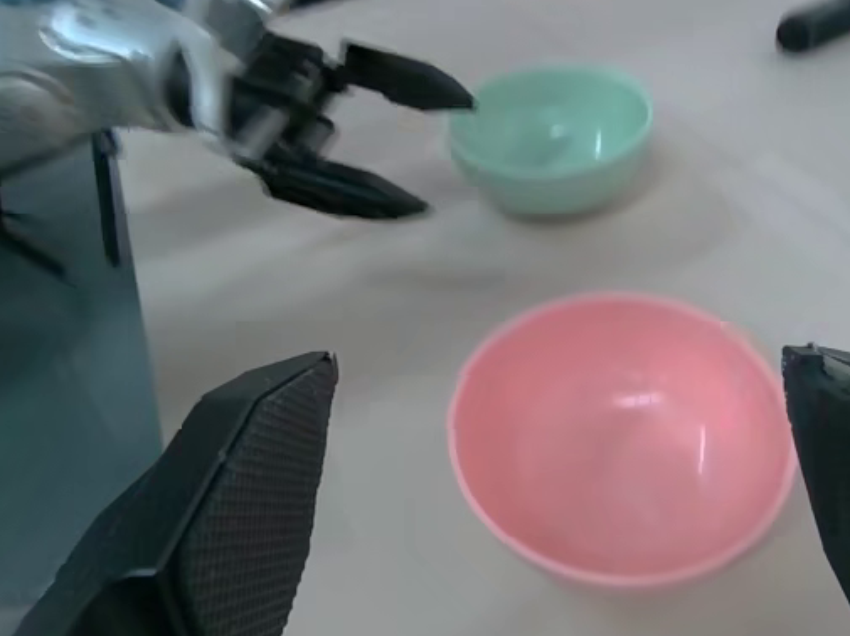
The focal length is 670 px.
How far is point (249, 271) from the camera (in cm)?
40.6
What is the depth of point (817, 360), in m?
0.092
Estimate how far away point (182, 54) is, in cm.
31.6
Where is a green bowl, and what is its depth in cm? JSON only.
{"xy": [551, 143], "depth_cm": 46.5}
